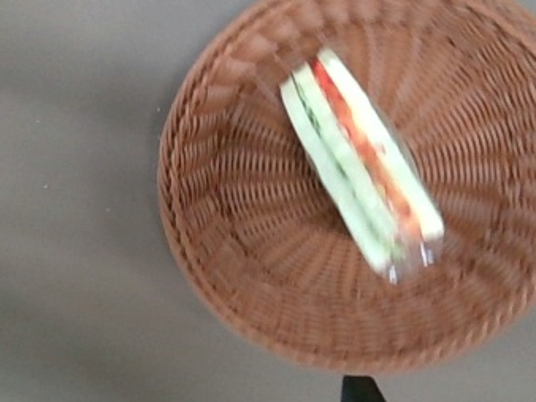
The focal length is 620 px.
Q1. I want the one farther from the camera, the basket or the sandwich. Answer in a sentence.
A1. The basket is further.

Q2. Tell me how wide the basket is. Tell me briefly.
A2. 0.291 m, roughly.

Q3. Length of the straight line joining the sandwich at pixel (362, 166) and the basket at pixel (222, 274)? Answer in a sentence.
A3. The distance is about 0.147 m.

